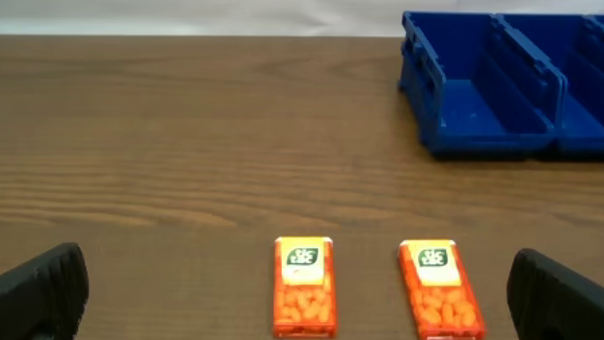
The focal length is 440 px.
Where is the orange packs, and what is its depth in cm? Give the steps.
Position in the image: (305, 288)
Endpoints: (274, 287), (335, 287)
Size in pixels = 335 - 274 = 61 px
Real size ~ 3.7 cm
Distance from the camera = focal length * real size / size in pixels = 440 * 3.7 / 61 = 26.7 cm
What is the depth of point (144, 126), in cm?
43.5
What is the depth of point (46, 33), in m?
0.630
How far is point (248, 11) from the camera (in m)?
0.598
